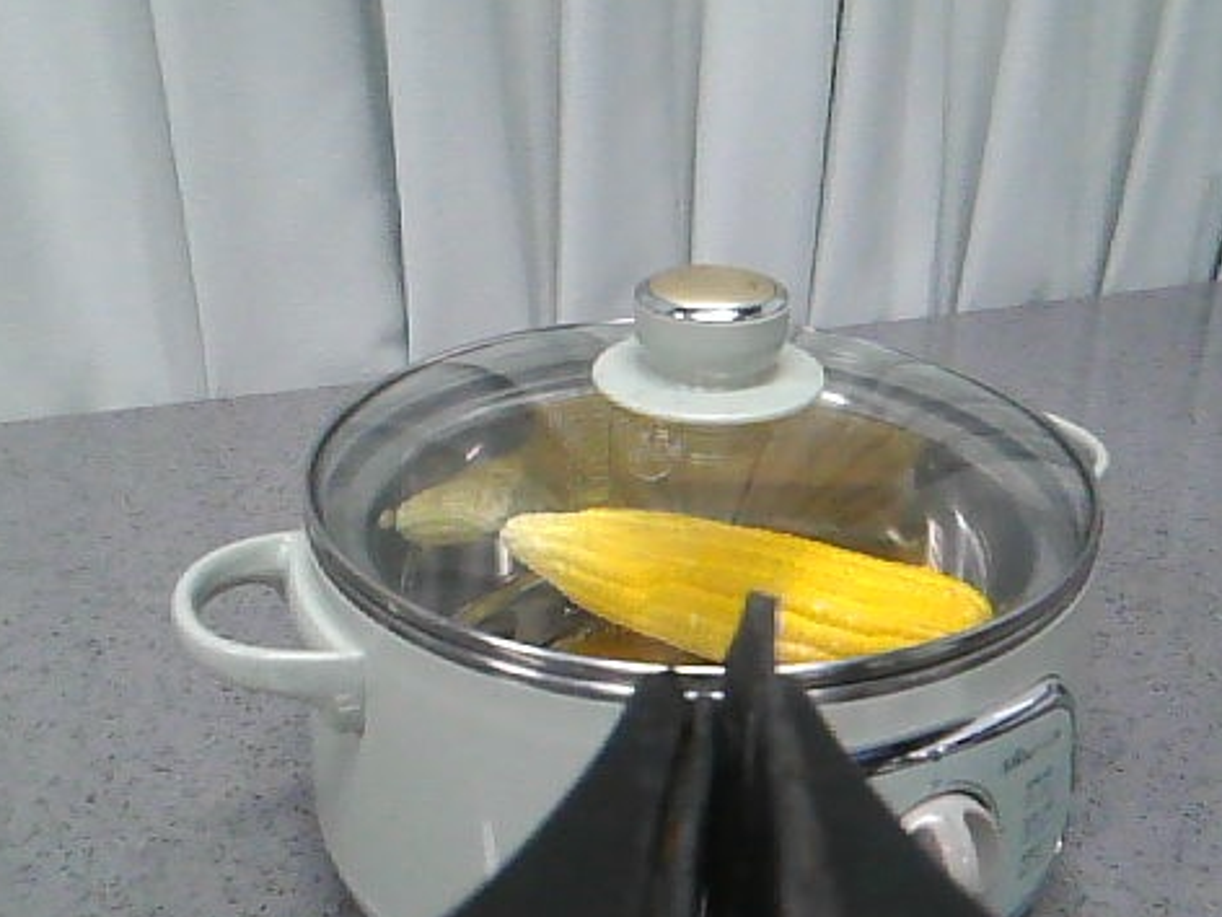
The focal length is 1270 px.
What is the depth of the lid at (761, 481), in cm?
37.6
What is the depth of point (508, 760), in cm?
30.7
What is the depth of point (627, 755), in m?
0.103
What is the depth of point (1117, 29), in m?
0.913
